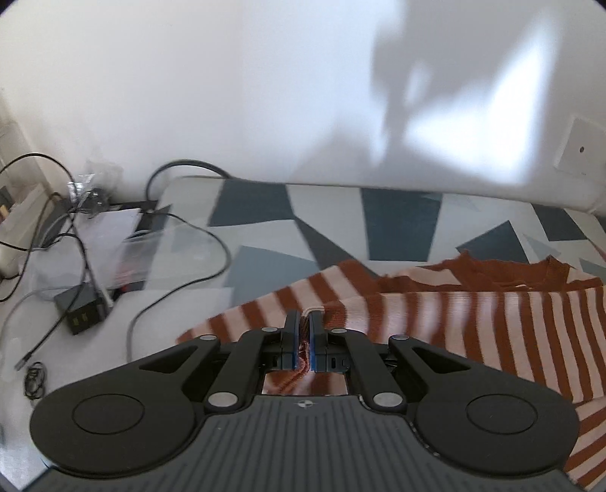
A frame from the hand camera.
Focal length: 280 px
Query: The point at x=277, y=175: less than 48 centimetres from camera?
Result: yes
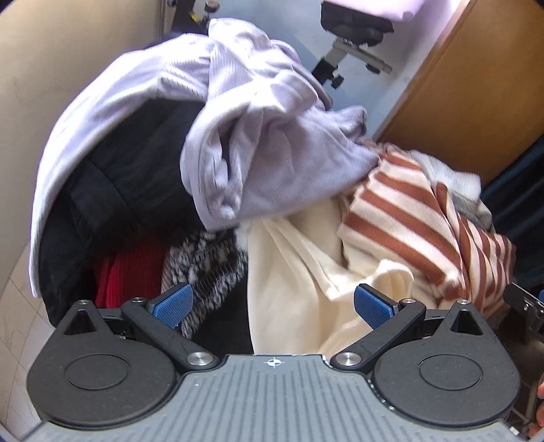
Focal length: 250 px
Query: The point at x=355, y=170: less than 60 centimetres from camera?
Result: yes
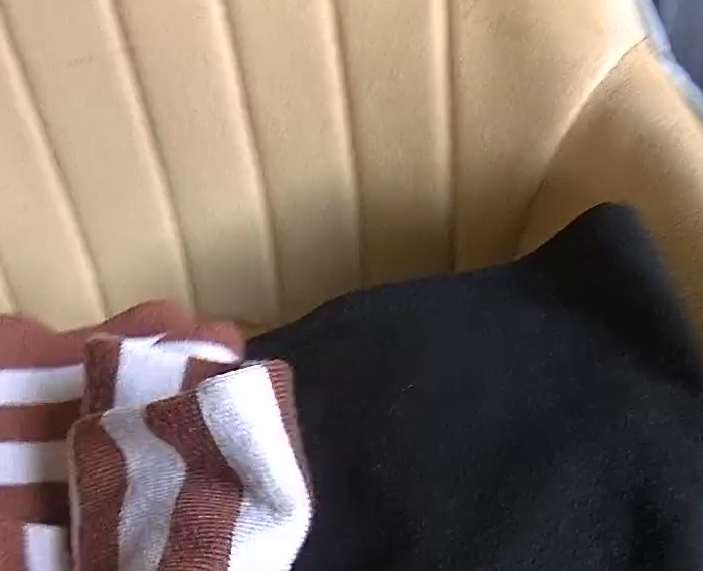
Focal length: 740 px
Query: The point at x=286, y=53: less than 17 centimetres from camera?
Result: no
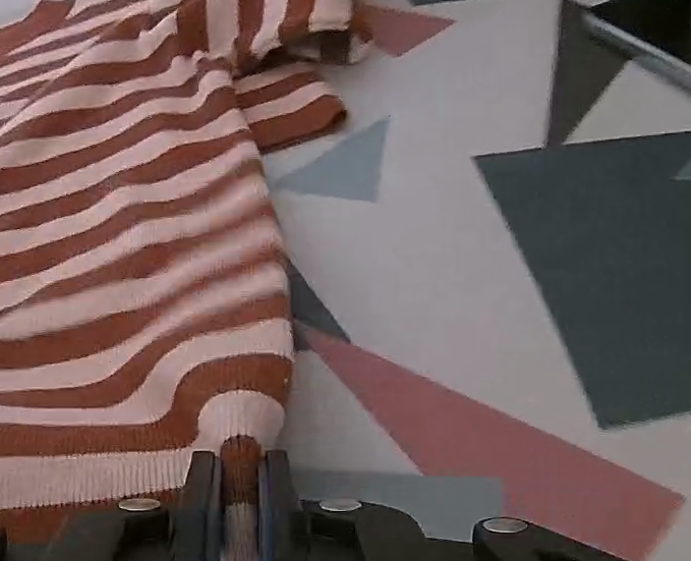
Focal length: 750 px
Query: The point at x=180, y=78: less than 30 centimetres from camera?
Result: no
